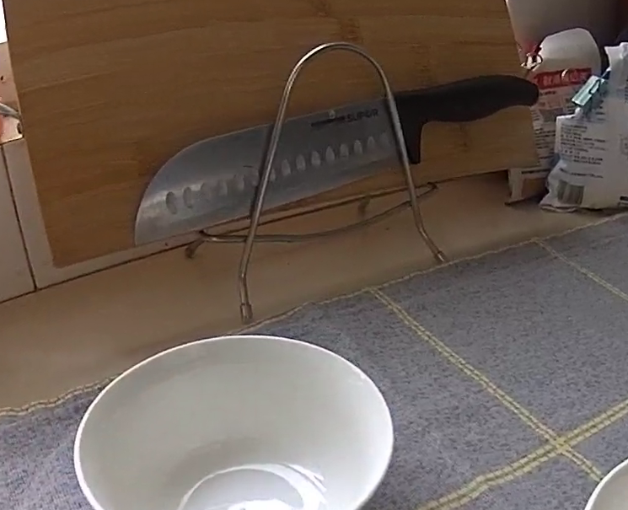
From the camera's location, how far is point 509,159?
0.448 metres

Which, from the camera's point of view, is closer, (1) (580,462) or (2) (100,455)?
(2) (100,455)

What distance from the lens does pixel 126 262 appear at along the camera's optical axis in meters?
0.427

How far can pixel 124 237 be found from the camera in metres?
0.323

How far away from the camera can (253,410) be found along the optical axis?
0.246 m

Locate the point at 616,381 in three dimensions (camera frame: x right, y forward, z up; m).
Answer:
(0.162, 0.302, -0.061)

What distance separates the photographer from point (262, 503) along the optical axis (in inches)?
8.88

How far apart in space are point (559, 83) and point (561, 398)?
1.097 feet

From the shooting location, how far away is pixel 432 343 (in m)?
0.333

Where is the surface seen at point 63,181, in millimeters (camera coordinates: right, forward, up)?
(-129, 309, 42)

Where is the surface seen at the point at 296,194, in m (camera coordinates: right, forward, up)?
(-0.010, 0.365, 0.035)

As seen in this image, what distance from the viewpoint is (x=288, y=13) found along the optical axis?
0.364 metres

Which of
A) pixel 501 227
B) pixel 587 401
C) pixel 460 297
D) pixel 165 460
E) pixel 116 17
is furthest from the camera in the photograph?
pixel 501 227

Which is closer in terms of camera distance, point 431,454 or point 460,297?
point 431,454

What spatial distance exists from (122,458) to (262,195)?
0.586ft

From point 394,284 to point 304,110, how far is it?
0.394ft

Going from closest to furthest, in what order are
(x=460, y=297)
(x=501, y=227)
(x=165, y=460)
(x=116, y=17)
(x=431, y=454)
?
(x=165, y=460) → (x=431, y=454) → (x=116, y=17) → (x=460, y=297) → (x=501, y=227)

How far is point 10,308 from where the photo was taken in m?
0.381

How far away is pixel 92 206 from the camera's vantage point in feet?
1.034

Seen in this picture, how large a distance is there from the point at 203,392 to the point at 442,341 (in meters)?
0.147

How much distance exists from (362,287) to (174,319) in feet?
0.378

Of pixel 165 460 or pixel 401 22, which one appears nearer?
pixel 165 460
